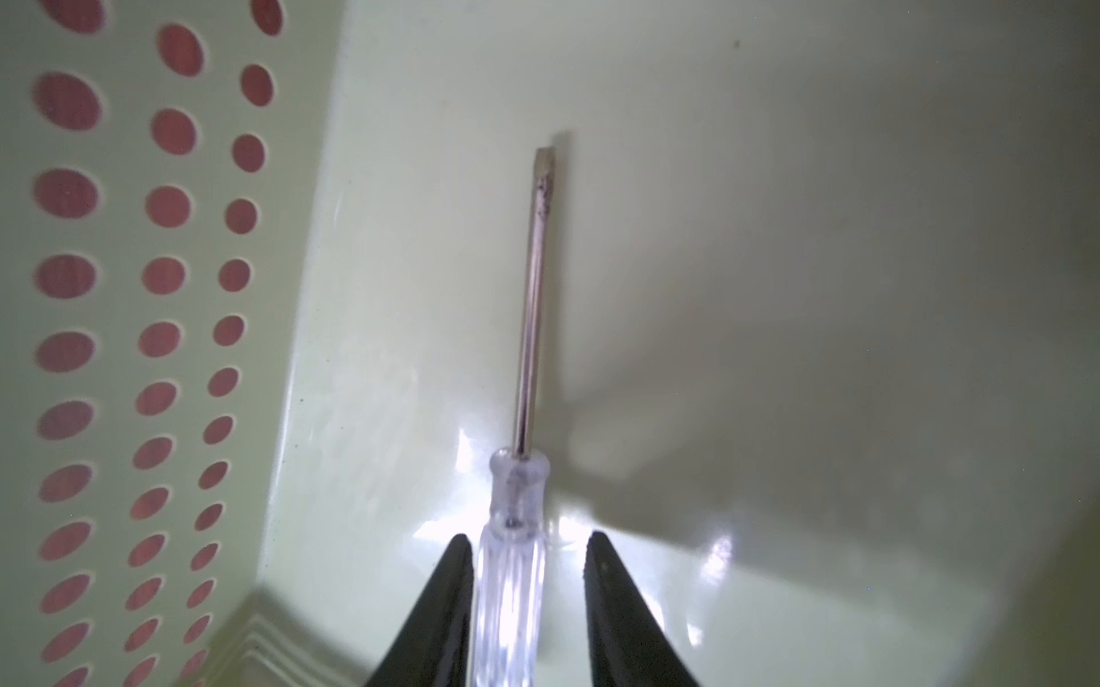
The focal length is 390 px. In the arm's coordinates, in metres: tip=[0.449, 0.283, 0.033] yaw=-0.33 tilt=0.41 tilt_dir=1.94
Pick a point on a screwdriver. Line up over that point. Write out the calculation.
Screwdriver: at (513, 535)
Going straight down, the gripper lands at: (549, 529)
Offset right in the image ~ -0.009 m
Offset up in the image ~ 0.000 m
Image right, in the arm's axes = (cos(yaw), sin(yaw)) = (cos(-0.33), sin(-0.33)) = (0.946, -0.324)
Image up, in the arm's axes = (-sin(yaw), cos(yaw)) = (0.324, 0.946)
Move = offset right * image right + offset up * image up = -0.009 * (0.946, -0.324) + 0.000 * (0.324, 0.946) = (-0.009, 0.003) m
Target = tip + move = (0.449, 0.283) + (-0.009, 0.003) = (0.440, 0.286) m
Length of the move = sqrt((-0.009)**2 + 0.003**2) = 0.009 m
Lined up to begin with (within 0.02 m)? 0.009 < 0.02, so yes
